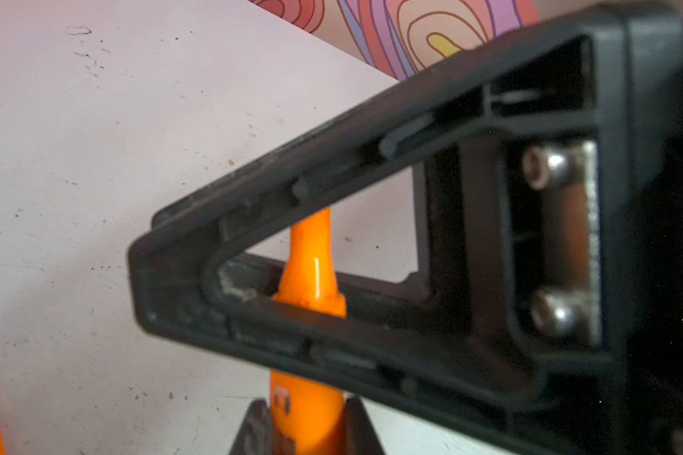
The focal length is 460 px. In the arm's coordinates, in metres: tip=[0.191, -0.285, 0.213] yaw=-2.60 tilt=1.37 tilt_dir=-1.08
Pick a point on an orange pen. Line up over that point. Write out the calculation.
Orange pen: pixel (307, 445)
Going straight down, the gripper lands at: (302, 426)
Offset right in the picture ≈ -0.001 m
Offset up in the picture ≈ -0.006 m
Picture right, in the arm's axes = (cos(yaw), sin(yaw)) = (cos(-2.60), sin(-2.60)) = (-0.857, -0.516)
Picture up, in the arm's axes = (-sin(yaw), cos(yaw)) = (0.516, -0.857)
Move = offset right × picture right + offset up × picture up = -0.001 × (-0.857, -0.516) + (-0.006) × (0.516, -0.857) = (-0.002, 0.006) m
New position = tip + move = (0.191, -0.285) + (-0.002, 0.006) = (0.189, -0.279) m
Length of the move = √((-0.002)² + 0.006²) = 0.006 m
Already lined up (within 0.02 m)? 0.006 < 0.02, so yes
